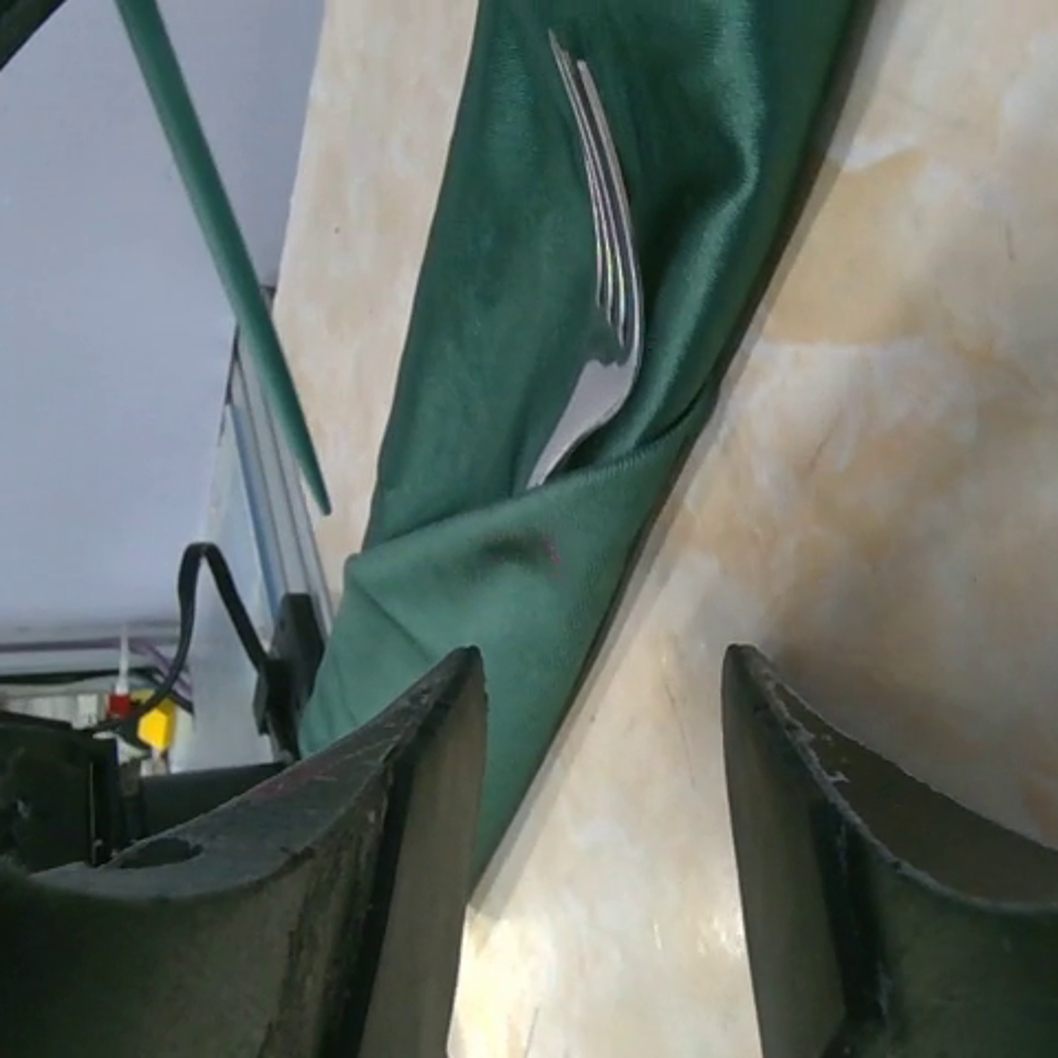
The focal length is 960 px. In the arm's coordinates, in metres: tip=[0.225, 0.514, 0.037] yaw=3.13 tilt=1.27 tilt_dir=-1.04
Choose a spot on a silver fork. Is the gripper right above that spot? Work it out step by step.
Silver fork: pixel (607, 375)
Where the gripper would land: (711, 664)
Offset right in the image ≈ -0.014 m
Offset up in the image ≈ 0.051 m
Image right, in the arm's axes = (cos(yaw), sin(yaw)) = (cos(3.13), sin(3.13)) = (-1.000, 0.012)
Image up, in the arm's axes = (-sin(yaw), cos(yaw)) = (-0.012, -1.000)
Move = offset right × image right + offset up × image up = -0.014 × (-1.000, 0.012) + 0.051 × (-0.012, -1.000) = (0.013, -0.051) m
New position = tip + move = (0.225, 0.514) + (0.013, -0.051) = (0.238, 0.463) m
Length of the move = √(0.013² + (-0.051)²) = 0.053 m
Lined up (within 0.02 m)? 0.053 ≥ 0.02, so no
